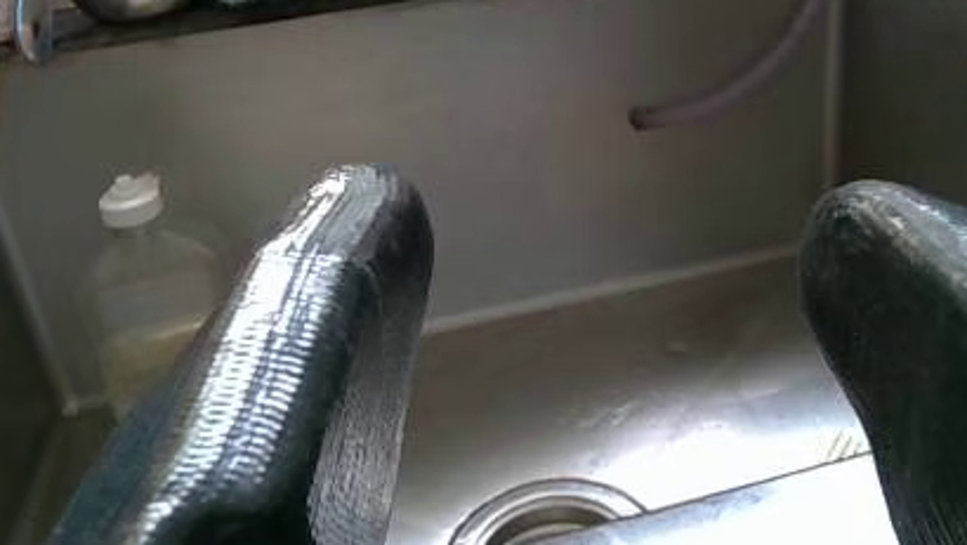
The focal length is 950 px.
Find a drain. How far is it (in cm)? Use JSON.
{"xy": [538, 510], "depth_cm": 48.7}
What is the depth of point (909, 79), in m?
0.546
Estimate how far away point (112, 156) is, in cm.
53.4
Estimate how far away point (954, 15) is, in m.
0.499
